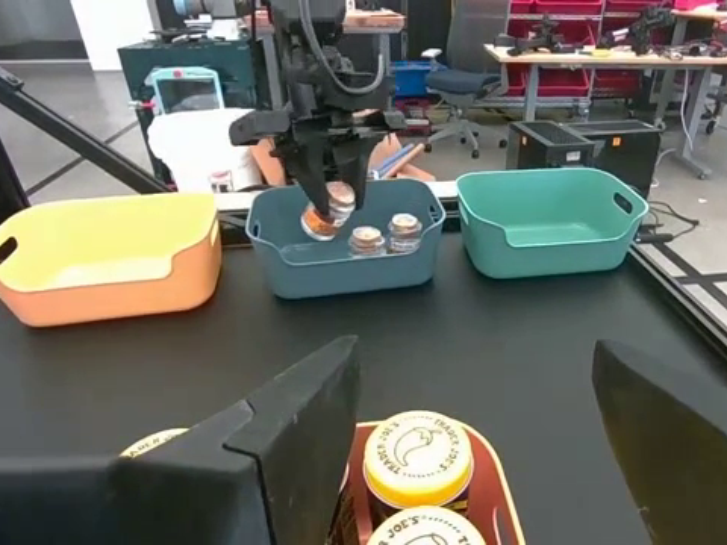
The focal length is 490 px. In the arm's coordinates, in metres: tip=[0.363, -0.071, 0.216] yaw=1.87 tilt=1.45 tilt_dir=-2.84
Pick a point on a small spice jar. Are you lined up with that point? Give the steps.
Small spice jar: pixel (321, 227)
Going straight down, the gripper lands: below the picture
Error right in the picture ≈ -0.130 m
Error up in the picture ≈ 0.394 m
Picture right, in the arm's axes = (cos(yaw), sin(yaw)) = (cos(1.87), sin(1.87)) = (-0.295, 0.956)
Picture up, in the arm's axes = (-sin(yaw), cos(yaw)) = (-0.956, -0.295)
Move = error right × picture right + error up × picture up = -0.130 × (-0.295, 0.956) + 0.394 × (-0.956, -0.295) = (-0.338, -0.241) m
New position = tip + move = (0.363, -0.071) + (-0.338, -0.241) = (0.025, -0.312) m
Length of the move = √((-0.338)² + (-0.241)²) = 0.415 m
Lined up (within 0.02 m)? 0.415 ≥ 0.02, so no
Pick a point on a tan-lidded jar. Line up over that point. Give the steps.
Tan-lidded jar: pixel (417, 447)
Going straight down, the gripper lands: below the picture
Error right in the picture ≈ -0.019 m
Error up in the picture ≈ 0.072 m
Picture right, in the arm's axes = (cos(yaw), sin(yaw)) = (cos(1.87), sin(1.87)) = (-0.295, 0.956)
Picture up, in the arm's axes = (-sin(yaw), cos(yaw)) = (-0.956, -0.295)
Move = error right × picture right + error up × picture up = -0.019 × (-0.295, 0.956) + 0.072 × (-0.956, -0.295) = (-0.063, -0.039) m
New position = tip + move = (0.363, -0.071) + (-0.063, -0.039) = (0.300, -0.110) m
Length of the move = √((-0.063)² + (-0.039)²) = 0.074 m
Lined up before the move (within 0.02 m)? 0.074 ≥ 0.02, so no
